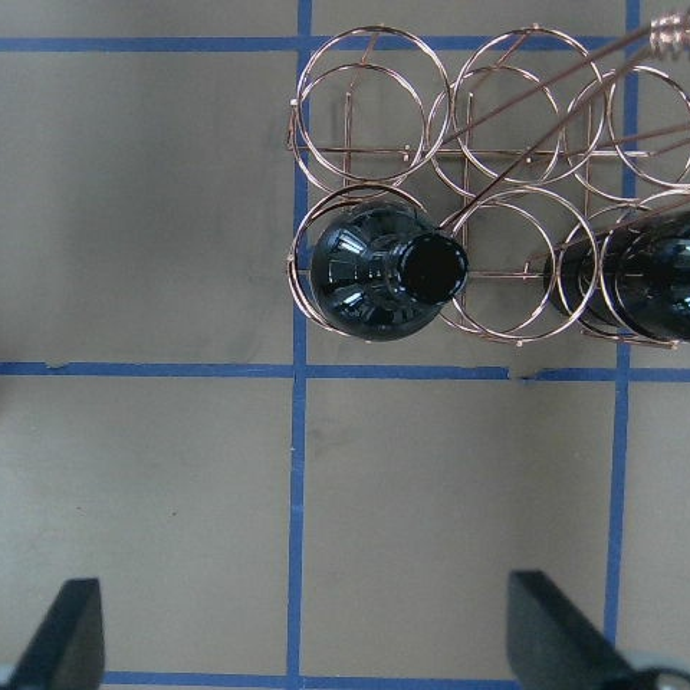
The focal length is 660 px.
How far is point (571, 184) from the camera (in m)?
0.483
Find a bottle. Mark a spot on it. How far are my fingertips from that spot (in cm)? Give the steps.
Where the fingertips would meet: at (300, 590), depth ≈ 16.0 cm
Bottle: at (385, 272), depth ≈ 25.2 cm
Forward = object depth - fingertip depth = 25.2 - 16.0 = 9.2 cm
Right of the fingertips ≈ 3.9 cm
Down from the fingertips ≈ -8.6 cm
Total distance = √(forward² + right² + down²) = √(9.2² + 3.9² + (-8.6)²) = 13.2 cm
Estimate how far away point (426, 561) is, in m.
0.500
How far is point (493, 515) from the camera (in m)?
0.497
